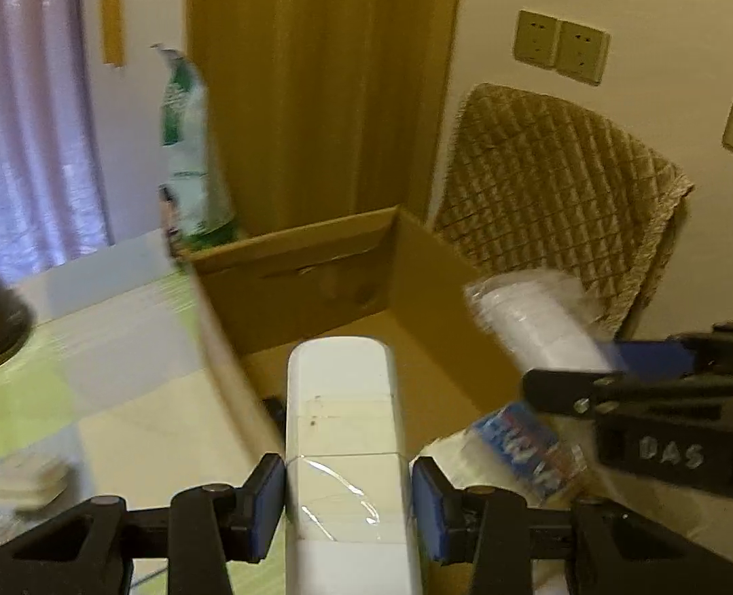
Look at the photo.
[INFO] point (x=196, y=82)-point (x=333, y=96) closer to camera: Point (x=196, y=82).
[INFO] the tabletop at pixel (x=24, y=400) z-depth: 41 centimeters.
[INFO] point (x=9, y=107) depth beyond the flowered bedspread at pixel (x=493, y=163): Flowered bedspread not found.
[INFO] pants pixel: Not found.
